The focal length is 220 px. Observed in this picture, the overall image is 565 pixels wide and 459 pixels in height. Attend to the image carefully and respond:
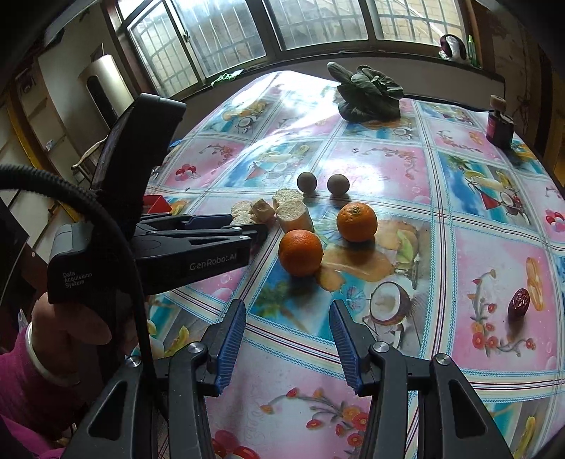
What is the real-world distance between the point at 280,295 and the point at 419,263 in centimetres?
11.3

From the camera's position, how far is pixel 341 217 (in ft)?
0.549

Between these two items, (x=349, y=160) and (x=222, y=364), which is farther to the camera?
(x=349, y=160)

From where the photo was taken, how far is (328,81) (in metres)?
0.429

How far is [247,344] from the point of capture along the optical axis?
5.80 inches

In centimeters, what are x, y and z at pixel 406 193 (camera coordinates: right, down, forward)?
(12.5, -5.8, 19.2)

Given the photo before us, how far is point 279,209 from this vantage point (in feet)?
0.615

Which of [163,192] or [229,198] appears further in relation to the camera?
[163,192]

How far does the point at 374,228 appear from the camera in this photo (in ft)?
0.526

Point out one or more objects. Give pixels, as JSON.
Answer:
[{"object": "table", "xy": [477, 212]}, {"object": "dark red date", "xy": [518, 303]}]

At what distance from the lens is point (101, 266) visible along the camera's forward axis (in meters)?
0.072

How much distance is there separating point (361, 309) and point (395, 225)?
0.085 meters

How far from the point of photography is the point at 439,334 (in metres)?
0.111

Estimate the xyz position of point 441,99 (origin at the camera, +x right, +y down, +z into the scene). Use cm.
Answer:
(41.2, -39.8, 35.3)

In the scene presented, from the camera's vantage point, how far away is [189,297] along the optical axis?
7.42 inches

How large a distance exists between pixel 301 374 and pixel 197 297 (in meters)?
0.115

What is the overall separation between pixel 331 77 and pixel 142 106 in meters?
1.277

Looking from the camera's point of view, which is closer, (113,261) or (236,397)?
(113,261)
